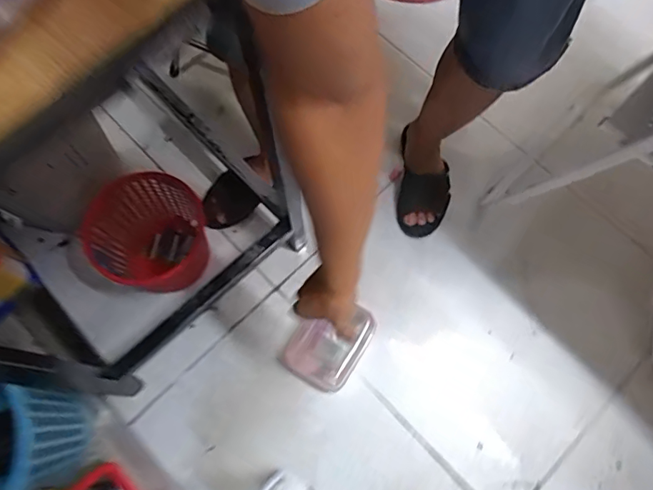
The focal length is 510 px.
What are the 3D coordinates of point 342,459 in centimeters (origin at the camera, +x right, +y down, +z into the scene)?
(2.9, 39.2, 93.6)

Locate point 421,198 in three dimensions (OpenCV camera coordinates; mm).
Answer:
(196, -96, 1054)

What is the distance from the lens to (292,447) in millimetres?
934

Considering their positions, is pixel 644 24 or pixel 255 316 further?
pixel 644 24

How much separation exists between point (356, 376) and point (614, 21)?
1081 millimetres

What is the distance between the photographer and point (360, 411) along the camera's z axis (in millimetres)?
971

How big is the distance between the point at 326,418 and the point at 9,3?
0.815 m

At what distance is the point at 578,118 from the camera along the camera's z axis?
1.122m

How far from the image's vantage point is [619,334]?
97.3 centimetres

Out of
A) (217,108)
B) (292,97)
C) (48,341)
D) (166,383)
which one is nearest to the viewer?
(292,97)

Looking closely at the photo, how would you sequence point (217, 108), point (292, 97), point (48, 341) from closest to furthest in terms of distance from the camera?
point (292, 97)
point (48, 341)
point (217, 108)

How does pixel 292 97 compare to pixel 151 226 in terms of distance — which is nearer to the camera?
pixel 292 97

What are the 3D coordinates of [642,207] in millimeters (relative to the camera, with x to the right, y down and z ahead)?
(612, -73, 992)

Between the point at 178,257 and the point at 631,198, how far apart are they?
2.976ft

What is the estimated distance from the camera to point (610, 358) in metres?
0.967

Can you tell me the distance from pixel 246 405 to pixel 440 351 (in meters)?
0.391

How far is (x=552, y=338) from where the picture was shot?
0.996 meters

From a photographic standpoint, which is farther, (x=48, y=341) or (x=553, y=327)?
(x=553, y=327)

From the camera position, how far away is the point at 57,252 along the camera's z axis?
42.42 inches

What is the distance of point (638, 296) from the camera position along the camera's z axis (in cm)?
97.7

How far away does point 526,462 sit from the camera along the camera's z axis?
0.932 meters

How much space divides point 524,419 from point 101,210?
860mm

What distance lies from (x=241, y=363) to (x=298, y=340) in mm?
126
